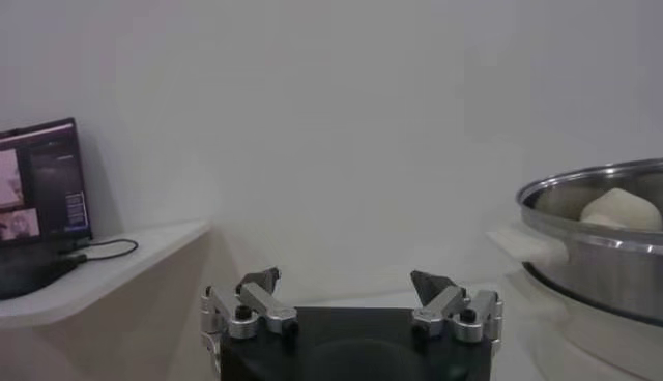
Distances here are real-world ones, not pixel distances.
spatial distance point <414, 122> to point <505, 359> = 399 mm
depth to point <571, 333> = 308 mm
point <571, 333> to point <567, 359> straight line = 36 mm
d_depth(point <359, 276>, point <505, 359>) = 239 mm
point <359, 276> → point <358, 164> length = 224 mm
